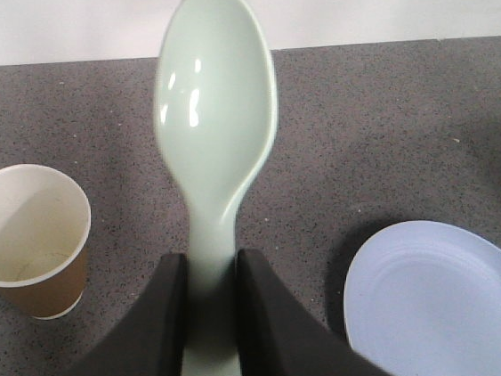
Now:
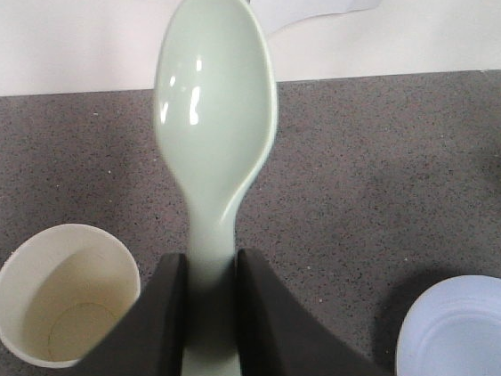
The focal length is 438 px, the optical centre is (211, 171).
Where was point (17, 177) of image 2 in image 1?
out of view
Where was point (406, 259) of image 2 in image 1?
[359, 211]
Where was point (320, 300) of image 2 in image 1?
[276, 248]
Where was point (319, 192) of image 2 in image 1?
[279, 152]
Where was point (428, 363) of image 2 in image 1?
[376, 300]
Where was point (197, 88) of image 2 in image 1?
moved
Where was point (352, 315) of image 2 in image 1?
[306, 261]
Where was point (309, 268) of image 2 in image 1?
[266, 220]
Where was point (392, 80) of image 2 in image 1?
[352, 49]
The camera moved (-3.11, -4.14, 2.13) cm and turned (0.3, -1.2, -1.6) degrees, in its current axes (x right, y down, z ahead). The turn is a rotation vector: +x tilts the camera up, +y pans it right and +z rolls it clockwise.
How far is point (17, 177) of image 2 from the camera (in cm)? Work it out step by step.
In image 1: out of view, so can't triangulate
Estimated depth ≈ 45.1 cm
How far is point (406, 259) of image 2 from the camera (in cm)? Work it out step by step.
In image 1: (359, 211)
Lens distortion: small
Without the rotation = (359, 211) rotated by (-0.3, 1.2, 1.6) degrees = (368, 218)
Parallax in y = 218 − 259 = -41 px
Pixels from centre = 218 − 171 = 47 px
Depth = (focal length × move down − pixels from centre × move ahead) / parallax = (438 × (-4.14) − 47 × 2.13) / (-41) = (-1813.32 − 100.11) / (-41) = -1913.43 / (-41) = 46.7 cm
